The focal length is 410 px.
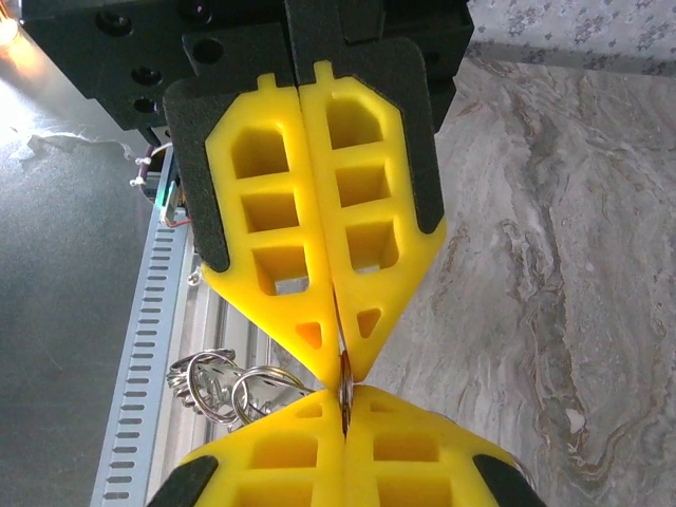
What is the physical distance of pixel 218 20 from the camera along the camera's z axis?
0.281 ft

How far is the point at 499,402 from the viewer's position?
388 millimetres

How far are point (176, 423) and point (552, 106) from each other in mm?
632

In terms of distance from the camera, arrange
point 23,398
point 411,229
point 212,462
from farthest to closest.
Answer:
point 23,398 → point 411,229 → point 212,462

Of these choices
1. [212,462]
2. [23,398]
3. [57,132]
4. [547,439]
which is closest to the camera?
[212,462]

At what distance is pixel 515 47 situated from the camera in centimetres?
68.7

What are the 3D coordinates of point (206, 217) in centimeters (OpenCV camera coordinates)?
(-2.6, -0.7, 8.1)

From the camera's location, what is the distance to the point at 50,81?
50.2 centimetres

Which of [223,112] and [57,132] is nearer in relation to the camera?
[223,112]

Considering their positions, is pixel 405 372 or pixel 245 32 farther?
pixel 405 372

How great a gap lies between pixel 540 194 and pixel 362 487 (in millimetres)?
536

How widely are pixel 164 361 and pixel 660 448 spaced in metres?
0.47

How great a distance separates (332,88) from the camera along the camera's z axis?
0.265 feet

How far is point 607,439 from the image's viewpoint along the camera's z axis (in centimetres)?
38.5

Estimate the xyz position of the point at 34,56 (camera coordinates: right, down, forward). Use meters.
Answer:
(-0.386, -0.250, 0.517)

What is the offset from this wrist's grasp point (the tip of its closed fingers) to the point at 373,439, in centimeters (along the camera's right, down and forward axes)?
(0.5, -0.4, -2.3)

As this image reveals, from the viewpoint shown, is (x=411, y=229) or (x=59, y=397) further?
(x=59, y=397)

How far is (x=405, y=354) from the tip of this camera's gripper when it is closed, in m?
0.32

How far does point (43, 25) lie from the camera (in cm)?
8.0

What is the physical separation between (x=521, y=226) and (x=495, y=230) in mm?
35

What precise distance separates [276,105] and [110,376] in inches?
14.19

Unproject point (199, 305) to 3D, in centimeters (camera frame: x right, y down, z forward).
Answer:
(-13.5, 5.0, 39.6)

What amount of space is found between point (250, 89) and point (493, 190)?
1.574 feet

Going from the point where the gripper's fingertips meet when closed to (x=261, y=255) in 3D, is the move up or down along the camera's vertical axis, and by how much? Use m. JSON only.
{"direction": "up", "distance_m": 0.035}

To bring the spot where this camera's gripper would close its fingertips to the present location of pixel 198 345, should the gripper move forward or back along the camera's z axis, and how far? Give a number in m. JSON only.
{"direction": "forward", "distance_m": 0.285}

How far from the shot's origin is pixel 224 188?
8.0 cm

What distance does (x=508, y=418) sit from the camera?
0.38m
